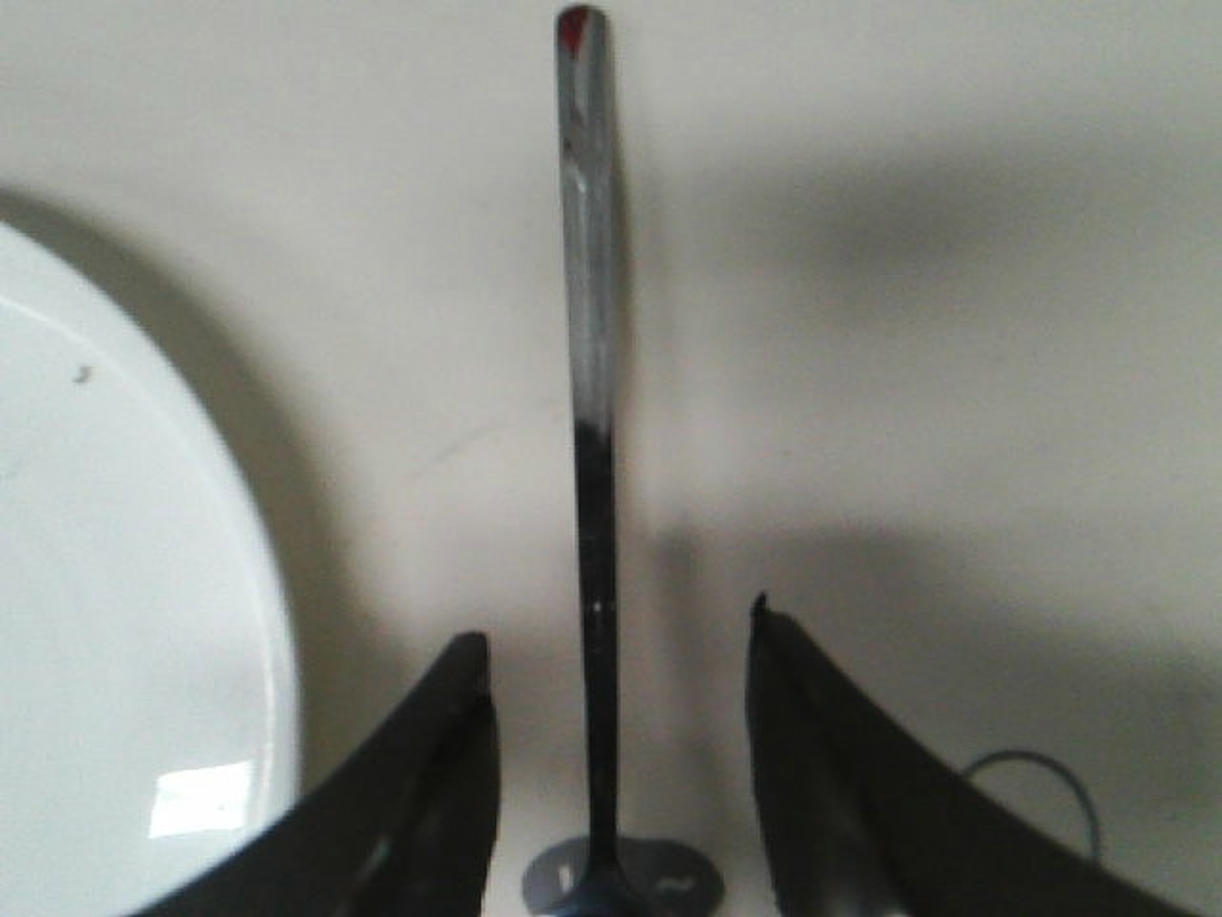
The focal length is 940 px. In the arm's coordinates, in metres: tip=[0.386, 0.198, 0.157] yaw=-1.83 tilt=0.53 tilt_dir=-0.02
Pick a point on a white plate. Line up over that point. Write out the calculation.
White plate: pixel (149, 688)
Spot straight below the gripper: (658, 667)
Error right in the picture ≈ -0.085 m
Error up in the picture ≈ -0.002 m
Picture right, in the arm's axes = (cos(yaw), sin(yaw)) = (cos(-1.83), sin(-1.83)) = (-0.256, -0.967)
Picture up, in the arm's axes = (-sin(yaw), cos(yaw)) = (0.967, -0.256)
Move = error right · picture right + error up · picture up = -0.085 · (-0.256, -0.967) + (-0.002) · (0.967, -0.256) = (0.020, 0.083) m
Target = tip + move = (0.386, 0.198) + (0.020, 0.083) = (0.406, 0.281) m
Length of the move = √(0.020² + 0.083²) = 0.085 m
Already lined up (within 0.02 m)? 0.085 ≥ 0.02, so no
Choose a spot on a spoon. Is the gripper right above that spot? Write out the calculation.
Spoon: pixel (592, 123)
Spot straight below the gripper: (658, 667)
Error right in the picture ≈ -0.008 m
Error up in the picture ≈ 0.090 m
Picture right, in the arm's axes = (cos(yaw), sin(yaw)) = (cos(-1.83), sin(-1.83)) = (-0.256, -0.967)
Picture up, in the arm's axes = (-sin(yaw), cos(yaw)) = (0.967, -0.256)
Move = error right · picture right + error up · picture up = -0.008 · (-0.256, -0.967) + 0.090 · (0.967, -0.256) = (0.089, -0.015) m
Target = tip + move = (0.386, 0.198) + (0.089, -0.015) = (0.475, 0.183) m
Length of the move = √(0.089² + (-0.015)²) = 0.090 m
Lined up (within 0.02 m)? 0.090 ≥ 0.02, so no
